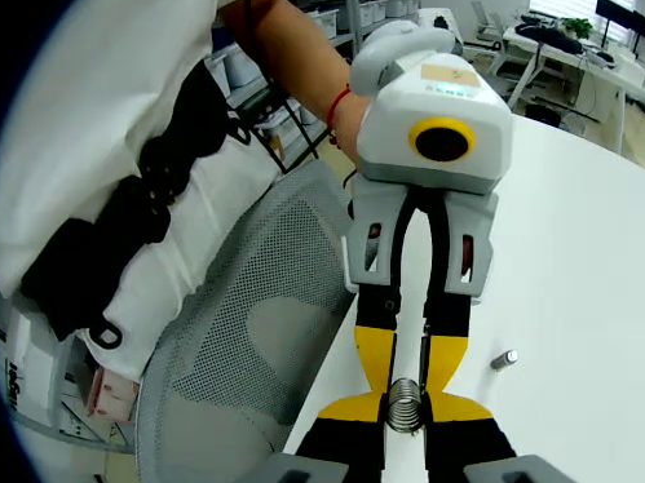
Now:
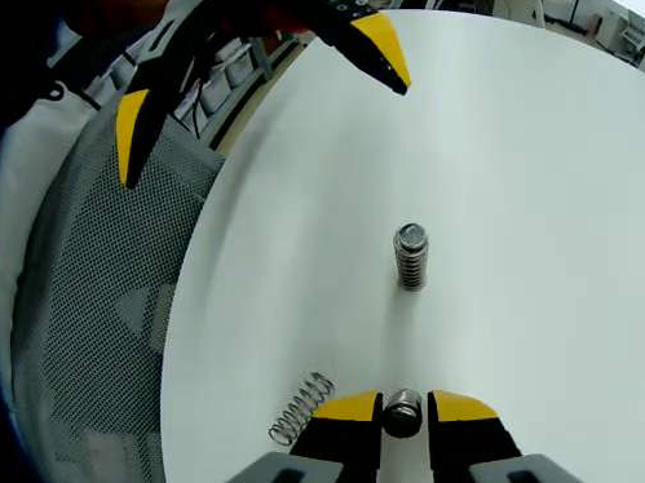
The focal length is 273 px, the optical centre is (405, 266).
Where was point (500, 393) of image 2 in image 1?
[522, 429]
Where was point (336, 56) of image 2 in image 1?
hidden
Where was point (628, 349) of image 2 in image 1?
[594, 425]
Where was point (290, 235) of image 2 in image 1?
hidden
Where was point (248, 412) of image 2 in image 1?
hidden
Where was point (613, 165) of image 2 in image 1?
[627, 311]
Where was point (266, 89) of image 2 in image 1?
hidden
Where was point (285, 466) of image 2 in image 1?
on the gripper
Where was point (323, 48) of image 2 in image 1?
hidden
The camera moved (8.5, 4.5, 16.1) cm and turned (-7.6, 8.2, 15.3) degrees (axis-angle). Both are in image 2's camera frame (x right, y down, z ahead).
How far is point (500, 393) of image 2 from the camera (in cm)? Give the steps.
Match in image 1: (522, 429)
Lens distortion: too large to triangulate
Estimated depth ≈ 14.5 cm
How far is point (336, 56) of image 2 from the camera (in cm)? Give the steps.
Match in image 1: hidden, so can't triangulate
Estimated depth ≈ 30.2 cm
